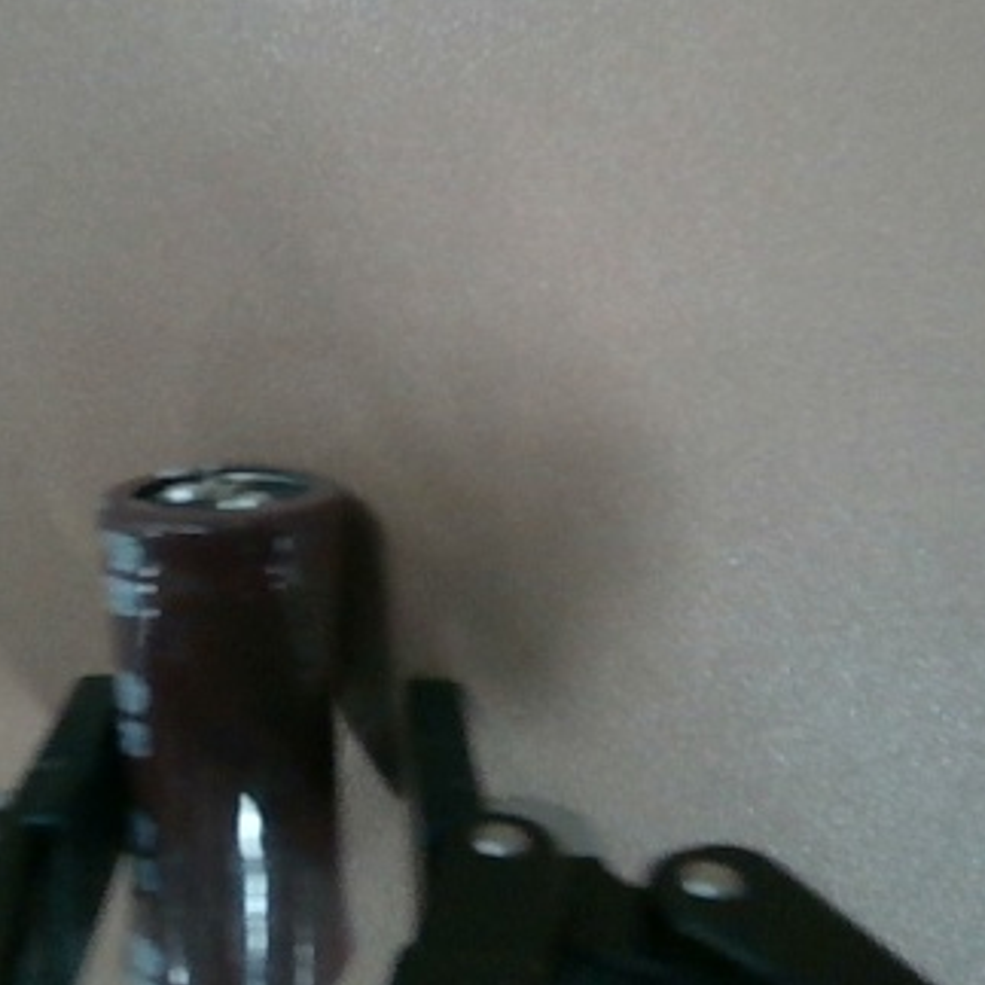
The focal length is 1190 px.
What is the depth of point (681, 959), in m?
0.104
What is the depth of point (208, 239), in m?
0.156
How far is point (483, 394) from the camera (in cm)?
15.4
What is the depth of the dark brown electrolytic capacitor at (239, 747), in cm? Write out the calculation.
Actual size ≈ 2.5 cm
Endpoints: (123, 747), (333, 747)
Apparent size = 333 − 123 = 210 px
Depth = focal length × actual size / apparent size = 1190 × 2.5 / 210 = 14.2 cm
